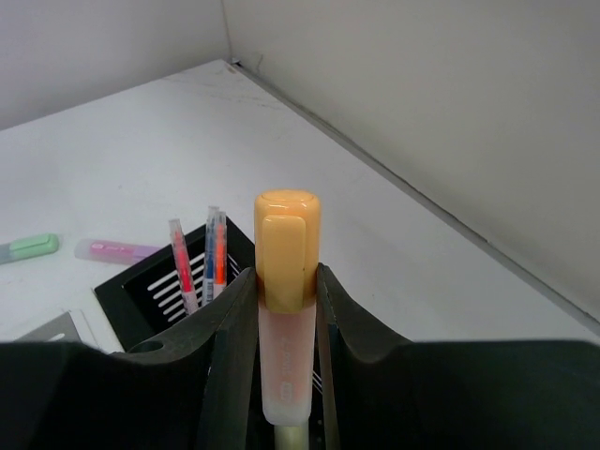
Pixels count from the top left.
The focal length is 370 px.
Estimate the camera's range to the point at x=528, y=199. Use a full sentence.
Seen from the camera, the point at x=528, y=199 lies at a depth of 38.4 cm.

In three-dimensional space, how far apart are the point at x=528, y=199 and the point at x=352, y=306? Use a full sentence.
The vector from the point at x=528, y=199 to the point at x=352, y=306 has a length of 36.5 cm.

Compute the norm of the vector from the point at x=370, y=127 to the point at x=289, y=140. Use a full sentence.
The straight-line distance between the point at x=370, y=127 and the point at x=289, y=140 is 12.4 cm.

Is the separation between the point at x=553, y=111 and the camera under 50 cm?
yes

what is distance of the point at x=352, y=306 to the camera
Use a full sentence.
The estimated depth of the point at x=352, y=306 from the camera is 10.0 cm.

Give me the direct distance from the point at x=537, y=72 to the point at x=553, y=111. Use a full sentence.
From the point at x=537, y=72 to the point at x=553, y=111 it is 3.7 cm.

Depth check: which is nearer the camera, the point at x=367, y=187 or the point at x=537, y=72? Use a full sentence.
Comparing the point at x=367, y=187 with the point at x=537, y=72, the nearer to the camera is the point at x=537, y=72.

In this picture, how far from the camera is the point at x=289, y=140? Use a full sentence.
The point at x=289, y=140 has a depth from the camera of 56.8 cm.

